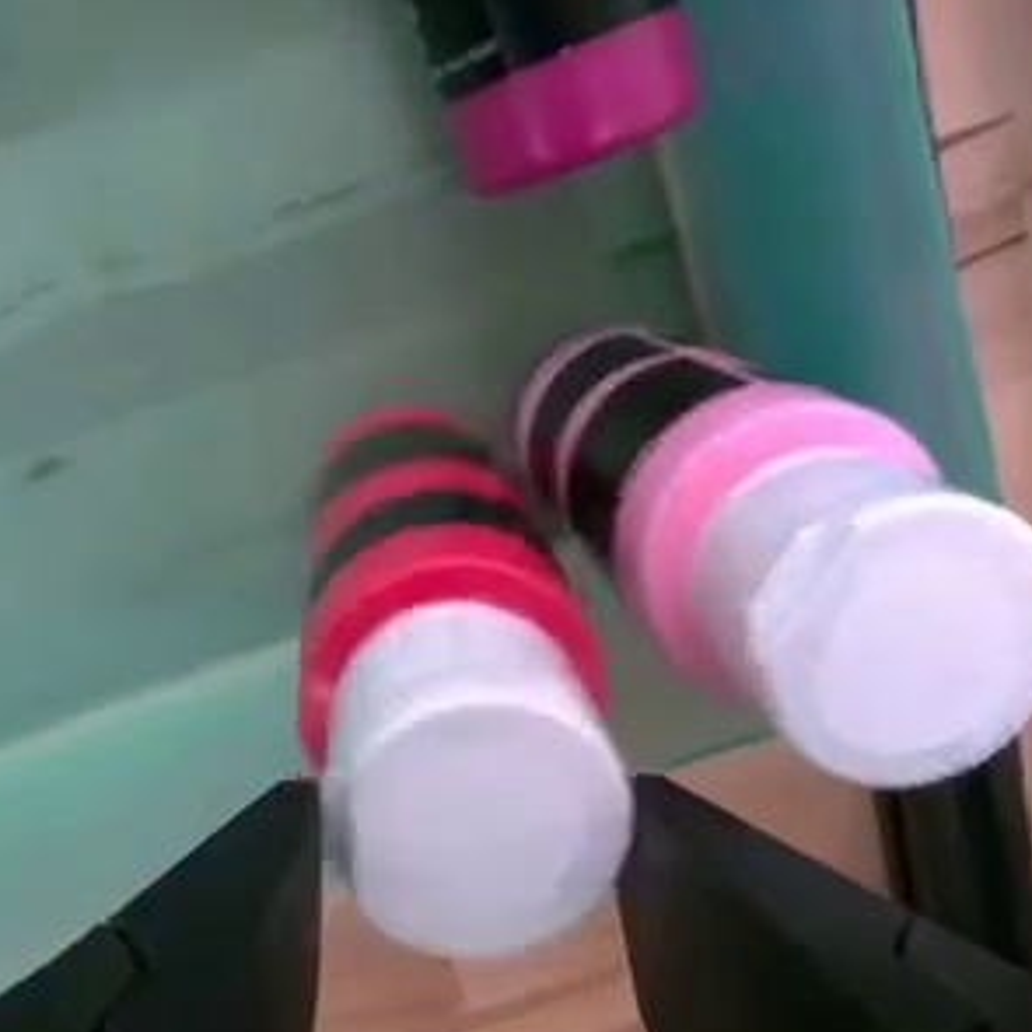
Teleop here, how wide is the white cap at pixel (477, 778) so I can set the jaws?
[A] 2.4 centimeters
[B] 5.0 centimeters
[A]
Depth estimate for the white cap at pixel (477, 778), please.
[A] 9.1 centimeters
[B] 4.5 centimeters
[A]
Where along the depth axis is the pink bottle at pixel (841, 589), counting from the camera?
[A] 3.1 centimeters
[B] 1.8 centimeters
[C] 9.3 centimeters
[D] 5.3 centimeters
[C]
